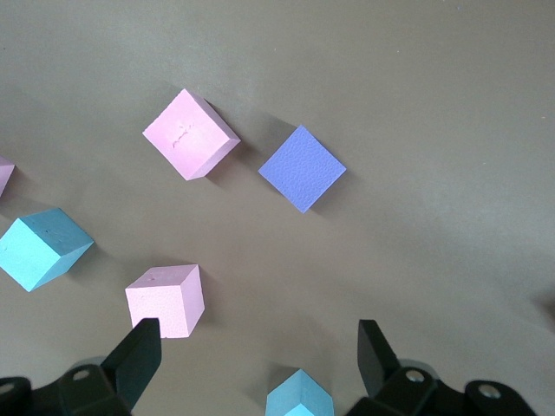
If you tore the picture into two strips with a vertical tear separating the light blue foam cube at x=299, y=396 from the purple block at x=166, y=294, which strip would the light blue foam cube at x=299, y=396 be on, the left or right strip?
right
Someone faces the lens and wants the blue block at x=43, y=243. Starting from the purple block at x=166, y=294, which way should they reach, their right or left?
right
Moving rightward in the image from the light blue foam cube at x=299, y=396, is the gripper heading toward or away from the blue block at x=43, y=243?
away from
